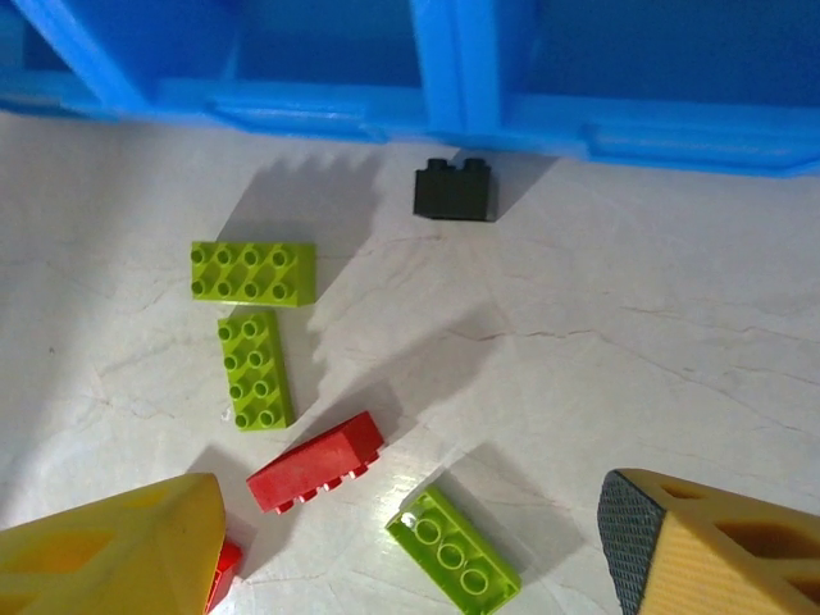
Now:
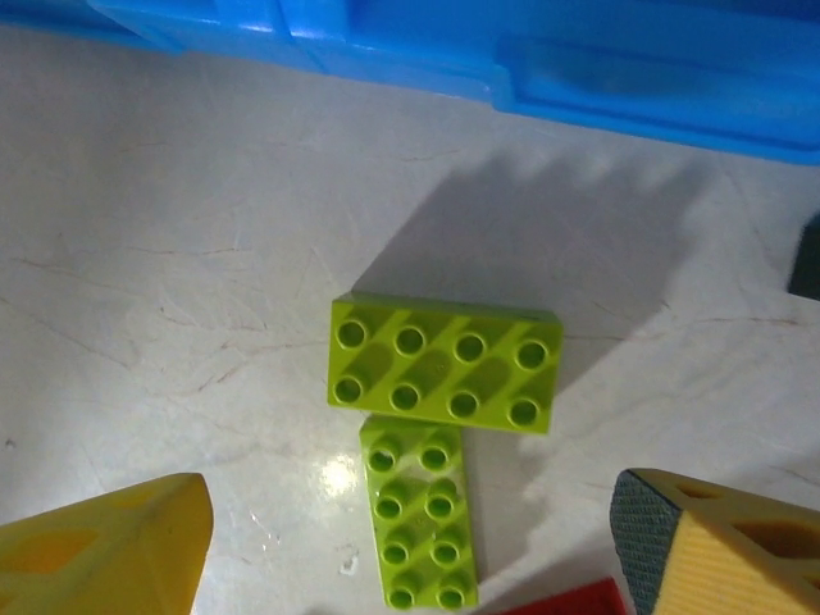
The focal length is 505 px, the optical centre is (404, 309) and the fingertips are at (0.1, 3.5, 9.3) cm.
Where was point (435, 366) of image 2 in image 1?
[238, 271]
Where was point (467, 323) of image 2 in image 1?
[252, 246]
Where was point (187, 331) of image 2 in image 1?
[137, 274]
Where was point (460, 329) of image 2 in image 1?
[249, 250]
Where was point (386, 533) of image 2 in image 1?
[232, 381]
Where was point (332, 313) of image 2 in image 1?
[192, 248]
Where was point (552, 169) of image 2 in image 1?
[307, 163]
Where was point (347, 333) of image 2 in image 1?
[194, 256]
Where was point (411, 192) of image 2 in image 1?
[240, 184]
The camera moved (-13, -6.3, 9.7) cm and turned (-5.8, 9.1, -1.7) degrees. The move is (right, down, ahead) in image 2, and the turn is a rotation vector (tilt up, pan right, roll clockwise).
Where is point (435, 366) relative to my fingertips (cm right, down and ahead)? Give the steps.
Match in image 1: (238, 271)
Lens distortion: small
Corrected for the turn = (238, 271) rotated by (5.8, -9.1, 1.7) degrees = (142, 208)
Shift in x = 142 - 435 = -293 px
Pixels from centre = 142 - 404 = -262 px
Depth = (focal length * move right - pixels from centre * move ahead) / shift = (505 * (-13) - (-262) * 9.7) / (-293) = (-6565 - (-2541.4)) / (-293) = -4023.6 / (-293) = 13.7 cm
Right of the camera = (x - centre x) * depth / focal length = (435 - 404) * 13.7 / 505 = 0.8 cm
Down from the camera = (y - centre y) * depth / focal length = (366 - 309) * 13.7 / 505 = 1.5 cm
From the fingertips = (right, down, depth) - fingertips = (0.8, 1.5, 13.7) - (0.1, 3.5, 9.3) = (0.7, -2.0, 4.4) cm
If I closed now, would that point be between the fingertips? no
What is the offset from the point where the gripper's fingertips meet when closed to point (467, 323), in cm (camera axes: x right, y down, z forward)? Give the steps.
Match in image 1: (252, 246)
Lens distortion: small
Corrected for the turn = (252, 246) rotated by (5.8, -9.1, 1.7) degrees = (158, 181)
Shift in x = 158 - 467 = -309 px
Pixels from centre = 158 - 404 = -246 px
Depth = (focal length * move right - pixels from centre * move ahead) / shift = (505 * (-13) - (-246) * 9.7) / (-309) = (-6565 - (-2386.2)) / (-309) = -4178.8 / (-309) = 13.5 cm
Right of the camera = (x - centre x) * depth / focal length = (467 - 404) * 13.5 / 505 = 1.7 cm
Down from the camera = (y - centre y) * depth / focal length = (323 - 309) * 13.5 / 505 = 0.4 cm
From the fingertips = (right, down, depth) - fingertips = (1.7, 0.4, 13.5) - (0.1, 3.5, 9.3) = (1.6, -3.1, 4.2) cm
If I closed now, would that point be between the fingertips? no
